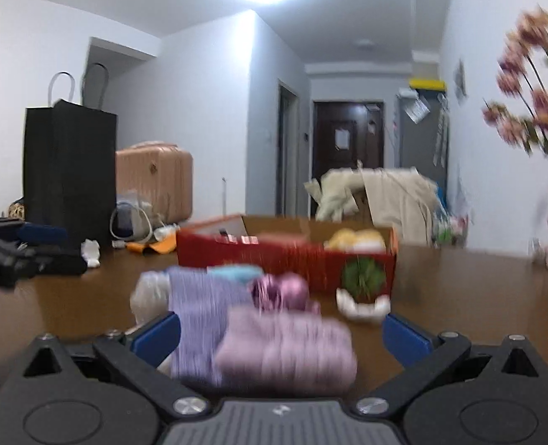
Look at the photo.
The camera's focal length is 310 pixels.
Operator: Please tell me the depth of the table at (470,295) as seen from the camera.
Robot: 0.39 meters
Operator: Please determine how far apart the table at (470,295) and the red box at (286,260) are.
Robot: 0.28 meters
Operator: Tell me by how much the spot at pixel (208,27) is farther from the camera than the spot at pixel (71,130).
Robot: 2.49 meters
